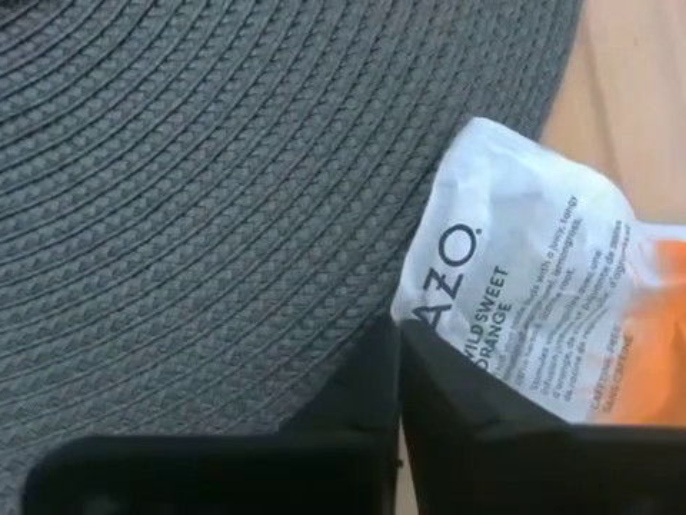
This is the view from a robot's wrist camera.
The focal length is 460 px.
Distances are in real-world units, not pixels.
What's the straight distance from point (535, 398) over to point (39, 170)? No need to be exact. It comes to 12 centimetres.
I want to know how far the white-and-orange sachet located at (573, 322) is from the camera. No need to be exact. It's about 10 centimetres away.
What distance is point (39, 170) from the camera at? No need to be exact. I'd estimate 11 centimetres.
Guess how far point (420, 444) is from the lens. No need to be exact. Point (420, 444) sits about 8 centimetres away.
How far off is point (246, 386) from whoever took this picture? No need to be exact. The depth is 10 centimetres.
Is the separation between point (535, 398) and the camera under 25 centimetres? yes
